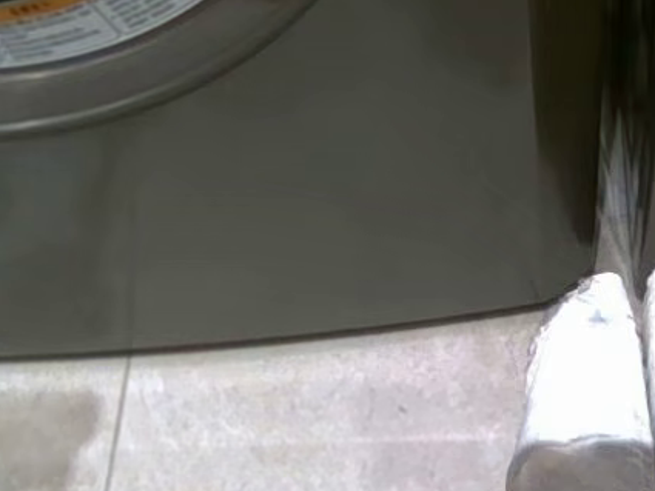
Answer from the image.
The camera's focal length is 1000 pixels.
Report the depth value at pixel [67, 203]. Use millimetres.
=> 670 millimetres
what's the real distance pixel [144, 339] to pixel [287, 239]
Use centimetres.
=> 18.7 centimetres
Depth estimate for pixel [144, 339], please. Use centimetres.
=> 82.7 centimetres
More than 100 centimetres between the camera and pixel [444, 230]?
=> nope
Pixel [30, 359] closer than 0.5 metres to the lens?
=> nope
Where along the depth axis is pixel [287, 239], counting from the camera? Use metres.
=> 0.702 metres
